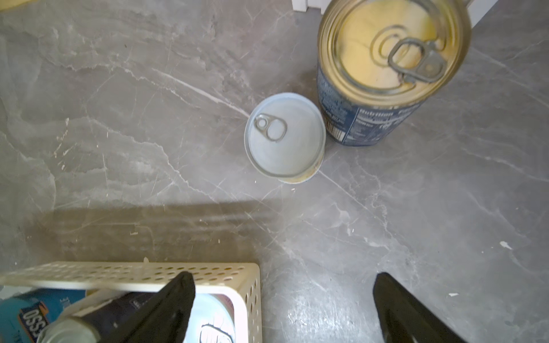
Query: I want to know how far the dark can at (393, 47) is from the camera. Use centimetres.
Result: ~12.2 cm.
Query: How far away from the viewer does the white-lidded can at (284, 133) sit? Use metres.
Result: ~0.180 m.
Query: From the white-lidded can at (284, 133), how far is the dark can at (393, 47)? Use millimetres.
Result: ~97 mm.
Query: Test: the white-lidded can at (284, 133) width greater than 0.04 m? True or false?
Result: True.
